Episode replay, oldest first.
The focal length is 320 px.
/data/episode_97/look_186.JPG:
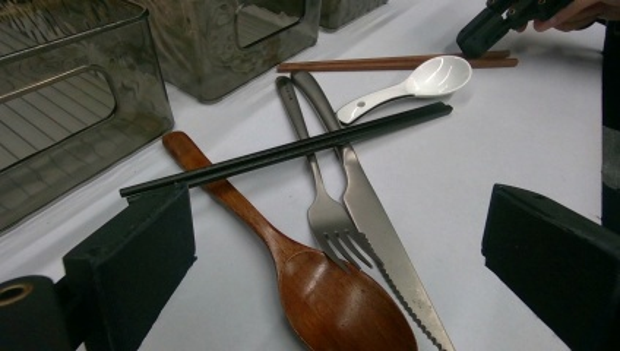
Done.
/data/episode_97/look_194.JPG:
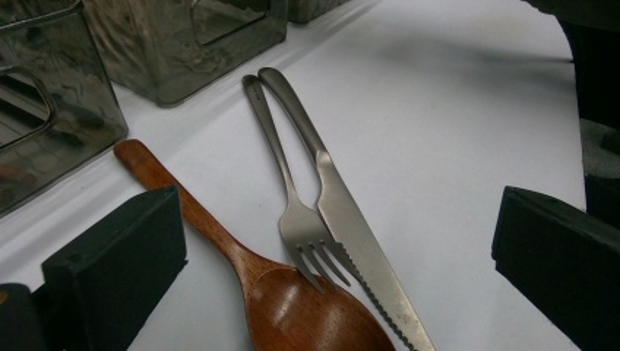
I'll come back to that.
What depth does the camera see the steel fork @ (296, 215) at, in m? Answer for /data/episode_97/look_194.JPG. 0.165m
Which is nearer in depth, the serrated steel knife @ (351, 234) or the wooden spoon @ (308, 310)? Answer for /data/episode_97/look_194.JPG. The wooden spoon
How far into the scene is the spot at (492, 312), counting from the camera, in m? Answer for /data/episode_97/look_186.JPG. 0.149m
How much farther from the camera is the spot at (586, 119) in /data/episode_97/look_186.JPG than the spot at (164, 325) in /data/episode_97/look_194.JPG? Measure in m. 0.146m
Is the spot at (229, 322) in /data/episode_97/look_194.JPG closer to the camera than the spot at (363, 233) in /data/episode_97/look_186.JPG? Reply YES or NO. YES
